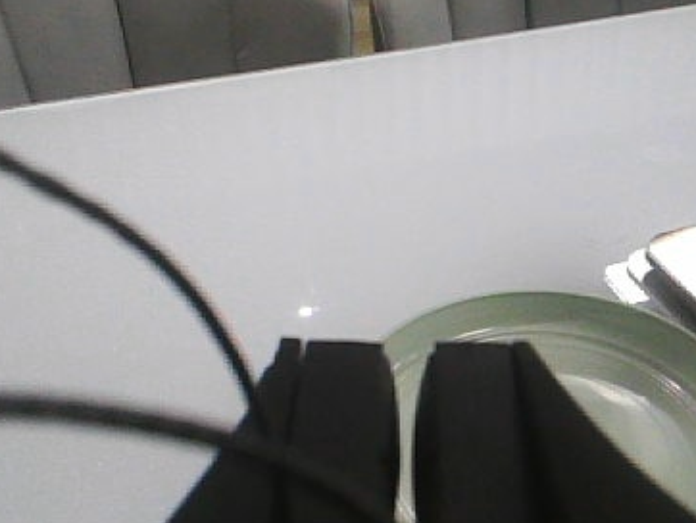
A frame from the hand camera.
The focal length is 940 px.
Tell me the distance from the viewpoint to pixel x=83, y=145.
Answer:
81.7 centimetres
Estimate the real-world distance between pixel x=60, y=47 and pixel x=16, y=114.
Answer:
25.1 centimetres
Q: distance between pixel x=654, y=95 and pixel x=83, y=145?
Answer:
49.7 centimetres
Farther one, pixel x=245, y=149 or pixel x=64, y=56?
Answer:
pixel x=64, y=56
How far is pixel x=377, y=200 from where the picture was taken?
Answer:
69.4 centimetres
